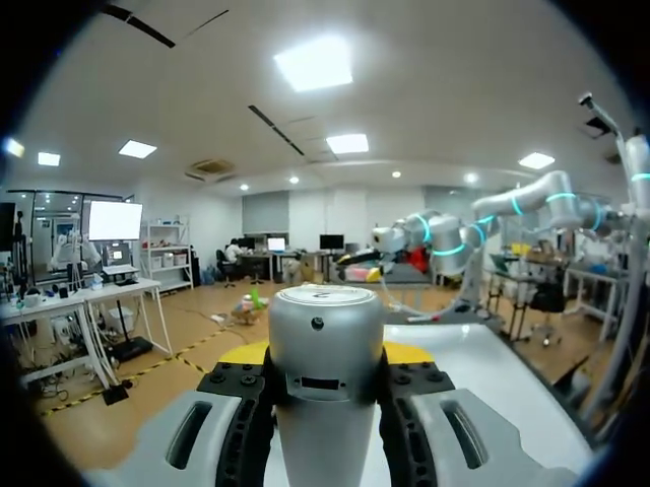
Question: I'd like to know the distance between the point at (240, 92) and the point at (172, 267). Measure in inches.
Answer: Around 142.8 in, point to point.

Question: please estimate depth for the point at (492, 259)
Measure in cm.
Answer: It's 211.1 cm away.

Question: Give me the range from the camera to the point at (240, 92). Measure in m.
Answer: That's 1.657 m.

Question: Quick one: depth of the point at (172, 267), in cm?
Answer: Looks like 358.8 cm.

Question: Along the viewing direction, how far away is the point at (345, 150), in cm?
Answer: Roughly 338.1 cm.

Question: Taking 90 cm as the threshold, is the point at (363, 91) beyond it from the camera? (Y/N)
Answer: Y

